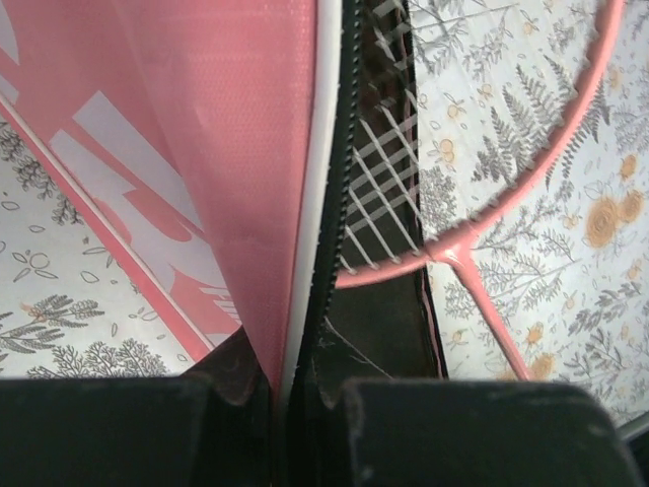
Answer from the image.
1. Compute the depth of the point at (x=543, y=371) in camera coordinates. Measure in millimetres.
404 millimetres
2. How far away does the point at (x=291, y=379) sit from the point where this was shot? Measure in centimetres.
8.5 centimetres
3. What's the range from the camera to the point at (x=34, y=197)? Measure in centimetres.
20.1 centimetres
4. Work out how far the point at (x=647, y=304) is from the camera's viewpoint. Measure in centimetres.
46.3 centimetres
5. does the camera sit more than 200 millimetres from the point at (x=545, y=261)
yep
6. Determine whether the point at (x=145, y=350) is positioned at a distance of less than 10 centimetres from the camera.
nope
